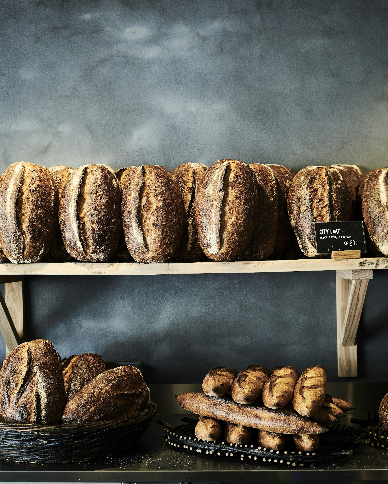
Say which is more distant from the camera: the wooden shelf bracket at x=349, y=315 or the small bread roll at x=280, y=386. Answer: wooden shelf bracket
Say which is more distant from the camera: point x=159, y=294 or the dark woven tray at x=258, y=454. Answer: point x=159, y=294
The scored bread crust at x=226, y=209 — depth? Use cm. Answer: 144.7
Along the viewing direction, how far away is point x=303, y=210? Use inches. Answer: 58.9
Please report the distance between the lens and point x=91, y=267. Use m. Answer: 1.483
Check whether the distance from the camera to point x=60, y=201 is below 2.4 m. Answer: Yes.
